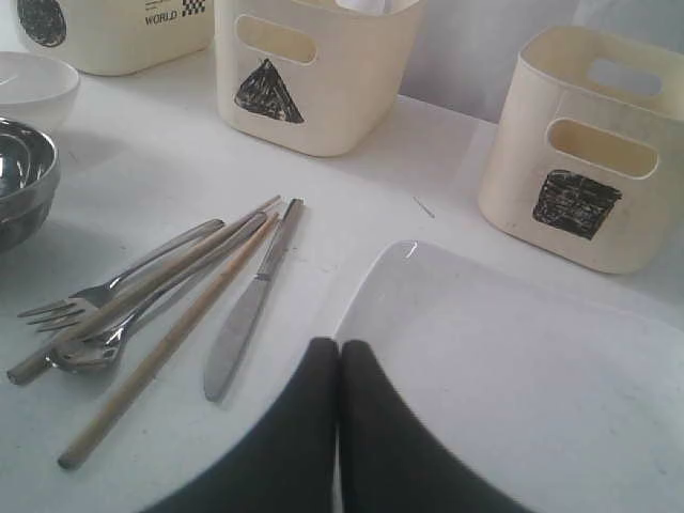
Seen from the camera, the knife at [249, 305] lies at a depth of 37 cm.
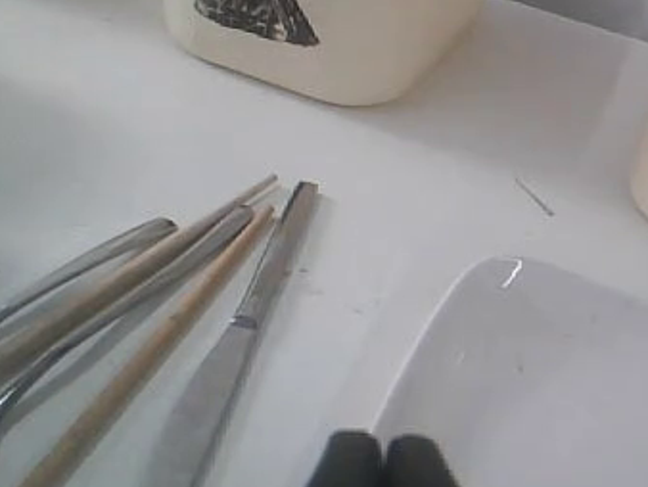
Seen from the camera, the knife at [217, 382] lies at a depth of 37 cm.
